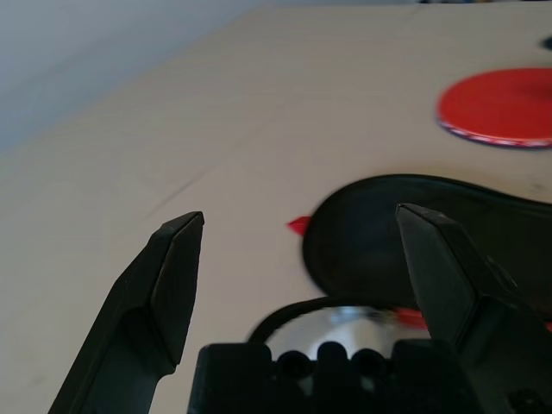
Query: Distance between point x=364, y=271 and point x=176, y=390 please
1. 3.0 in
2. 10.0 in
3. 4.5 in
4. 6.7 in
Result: 4. 6.7 in
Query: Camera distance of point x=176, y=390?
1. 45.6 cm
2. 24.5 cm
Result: 2. 24.5 cm
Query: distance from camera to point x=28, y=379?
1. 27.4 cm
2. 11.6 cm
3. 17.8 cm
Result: 1. 27.4 cm
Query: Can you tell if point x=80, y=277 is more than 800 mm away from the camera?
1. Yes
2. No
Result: 2. No
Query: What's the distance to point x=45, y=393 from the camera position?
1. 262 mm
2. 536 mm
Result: 1. 262 mm
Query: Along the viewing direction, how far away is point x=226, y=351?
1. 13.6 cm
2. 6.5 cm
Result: 2. 6.5 cm
